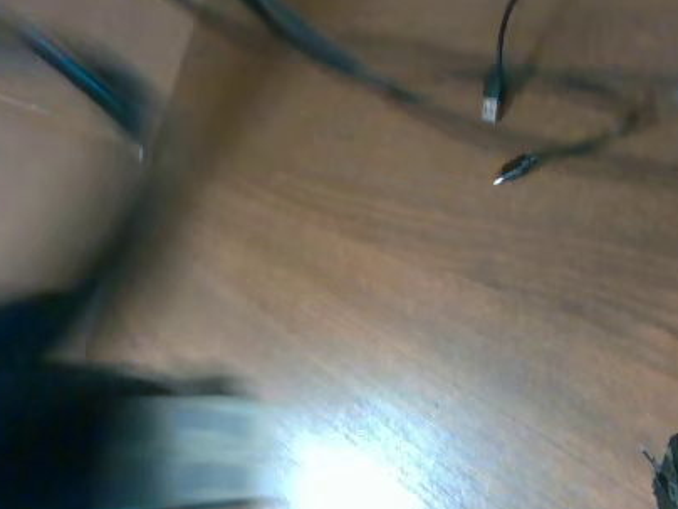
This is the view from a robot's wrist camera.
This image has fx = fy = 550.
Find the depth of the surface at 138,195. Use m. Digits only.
0.83
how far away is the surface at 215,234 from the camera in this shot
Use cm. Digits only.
61
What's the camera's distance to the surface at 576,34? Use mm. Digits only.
304
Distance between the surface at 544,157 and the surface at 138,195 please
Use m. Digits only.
0.67
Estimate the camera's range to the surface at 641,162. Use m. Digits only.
0.26
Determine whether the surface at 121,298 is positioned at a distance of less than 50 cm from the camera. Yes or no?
no
